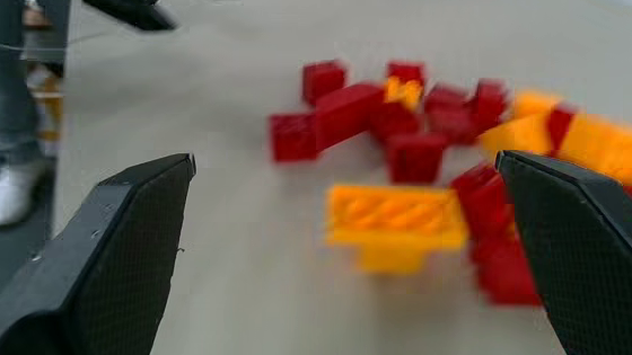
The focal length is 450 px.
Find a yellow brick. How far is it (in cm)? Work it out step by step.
Pixel: (523, 134)
Edges: (480, 143), (548, 133)
Size in the image = sqrt((548 - 480)^2 + (143 - 133)^2) = 69 px
Real size ≈ 4.2 cm
Distance from the camera = focal length * real size / size in the image = 450 * 4.2 / 69 = 27.4 cm
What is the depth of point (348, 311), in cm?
20.5
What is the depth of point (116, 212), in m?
0.07
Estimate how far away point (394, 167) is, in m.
0.27
